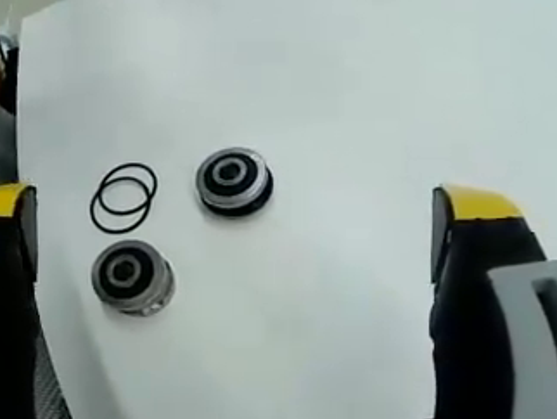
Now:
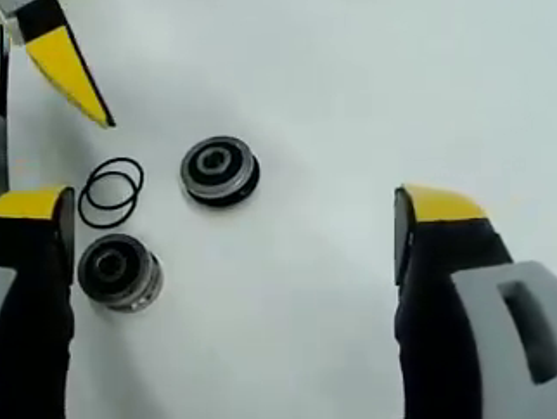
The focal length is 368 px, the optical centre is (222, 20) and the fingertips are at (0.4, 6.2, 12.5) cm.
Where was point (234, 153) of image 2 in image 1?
[249, 164]
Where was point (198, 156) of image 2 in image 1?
[213, 167]
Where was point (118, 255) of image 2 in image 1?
[132, 261]
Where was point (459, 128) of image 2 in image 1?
[469, 145]
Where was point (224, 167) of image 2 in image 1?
[239, 178]
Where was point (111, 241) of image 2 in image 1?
[125, 247]
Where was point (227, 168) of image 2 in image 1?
[242, 180]
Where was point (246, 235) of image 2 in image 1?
[259, 245]
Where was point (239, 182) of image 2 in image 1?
[253, 193]
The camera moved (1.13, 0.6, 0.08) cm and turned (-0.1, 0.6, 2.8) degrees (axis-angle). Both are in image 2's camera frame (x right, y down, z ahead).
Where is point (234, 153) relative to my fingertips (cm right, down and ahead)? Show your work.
Match in image 1: (249, 164)
Lens distortion: too large to triangulate
Estimated depth ≈ 19.6 cm
Right of the camera ≈ 0.6 cm
Down from the camera ≈ 7.4 cm
From the fingertips = (right, down, depth) - fingertips = (0.6, 7.4, 19.6) - (0.4, 6.2, 12.5) = (0.2, 1.2, 7.1) cm
Between the fingers? no
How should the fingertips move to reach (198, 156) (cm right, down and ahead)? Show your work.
Match in image 1: (213, 167)
Lens distortion: too large to triangulate
Estimated depth ≈ 20.2 cm
Right of the camera ≈ -1.4 cm
Down from the camera ≈ 7.9 cm
From the fingertips = (right, down, depth) - fingertips = (-1.4, 7.9, 20.2) - (0.4, 6.2, 12.5) = (-1.8, 1.7, 7.7) cm
Between the fingers? no
